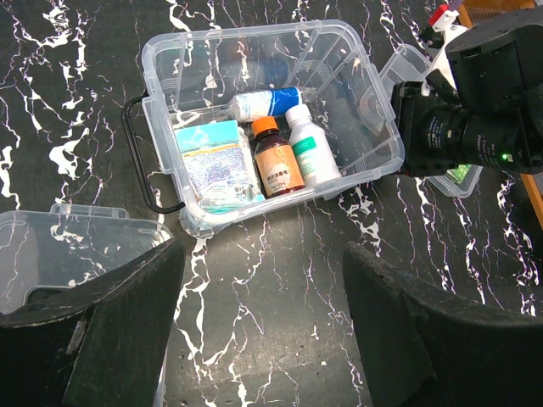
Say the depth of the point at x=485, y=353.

5.1 centimeters

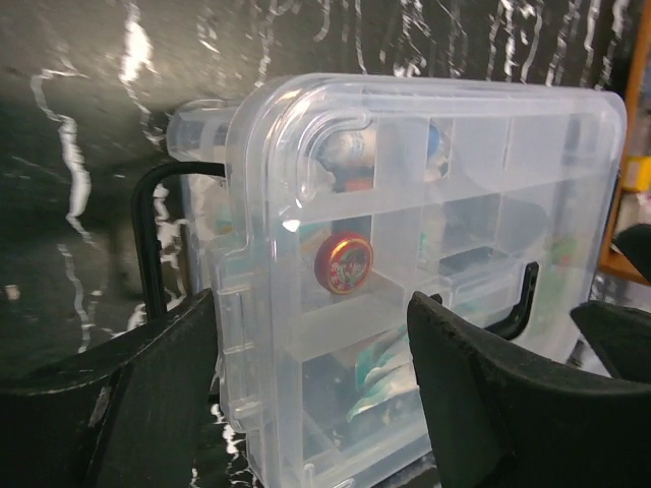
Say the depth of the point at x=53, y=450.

5.8 centimeters

